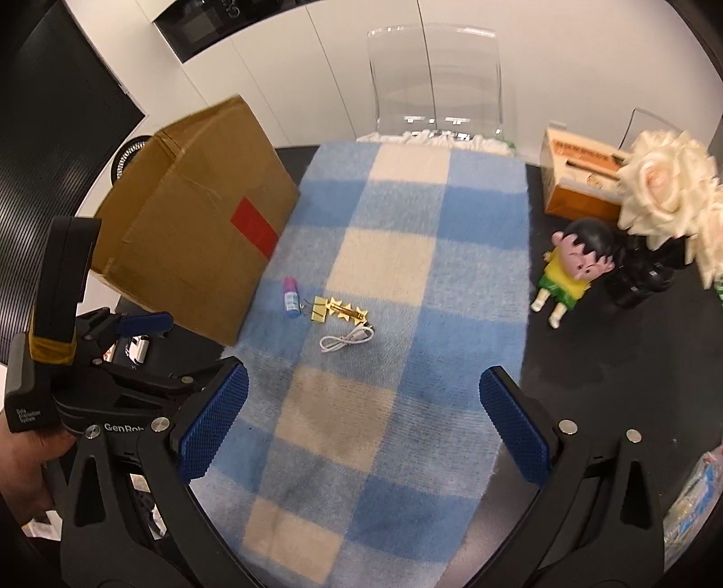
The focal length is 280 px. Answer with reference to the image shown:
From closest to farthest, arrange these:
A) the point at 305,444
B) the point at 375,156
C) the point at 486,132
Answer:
the point at 305,444 → the point at 375,156 → the point at 486,132

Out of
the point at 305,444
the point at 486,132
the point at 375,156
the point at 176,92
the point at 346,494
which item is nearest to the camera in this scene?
the point at 346,494

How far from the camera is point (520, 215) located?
0.345 metres

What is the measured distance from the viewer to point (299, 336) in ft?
1.174

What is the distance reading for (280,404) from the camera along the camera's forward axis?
0.326m

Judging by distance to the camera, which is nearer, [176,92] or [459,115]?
[459,115]

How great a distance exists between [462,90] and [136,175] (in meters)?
1.102

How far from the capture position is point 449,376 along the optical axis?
11.49 inches

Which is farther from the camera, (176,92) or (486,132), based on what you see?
(176,92)

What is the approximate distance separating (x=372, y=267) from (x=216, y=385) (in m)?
0.296

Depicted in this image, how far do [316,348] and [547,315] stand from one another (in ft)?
0.966

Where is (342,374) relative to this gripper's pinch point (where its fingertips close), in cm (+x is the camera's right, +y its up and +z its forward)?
(-2.5, -7.0, 19.5)

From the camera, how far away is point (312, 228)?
0.426 m

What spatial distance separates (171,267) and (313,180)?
303 mm

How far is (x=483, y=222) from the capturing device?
35.6cm

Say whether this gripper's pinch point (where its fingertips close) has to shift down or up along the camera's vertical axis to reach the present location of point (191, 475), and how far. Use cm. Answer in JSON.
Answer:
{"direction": "down", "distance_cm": 2.3}

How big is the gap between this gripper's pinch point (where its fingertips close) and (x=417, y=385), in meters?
0.194

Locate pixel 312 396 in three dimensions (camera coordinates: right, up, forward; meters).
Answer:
(-0.062, -0.136, 0.321)

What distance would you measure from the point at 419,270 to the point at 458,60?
87.0cm

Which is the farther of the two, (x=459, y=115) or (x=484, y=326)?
(x=459, y=115)

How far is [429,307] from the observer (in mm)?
330

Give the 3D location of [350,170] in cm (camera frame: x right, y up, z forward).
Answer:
(-2.1, 20.4, 46.1)

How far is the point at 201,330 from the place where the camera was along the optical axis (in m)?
0.308

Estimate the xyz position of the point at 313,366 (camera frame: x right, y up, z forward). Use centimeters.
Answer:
(-6.2, -10.1, 33.7)

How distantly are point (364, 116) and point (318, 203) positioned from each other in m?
1.004

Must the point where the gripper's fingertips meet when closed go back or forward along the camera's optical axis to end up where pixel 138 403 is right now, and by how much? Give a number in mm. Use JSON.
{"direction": "back", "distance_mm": 37}

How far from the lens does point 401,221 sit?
1.281 ft
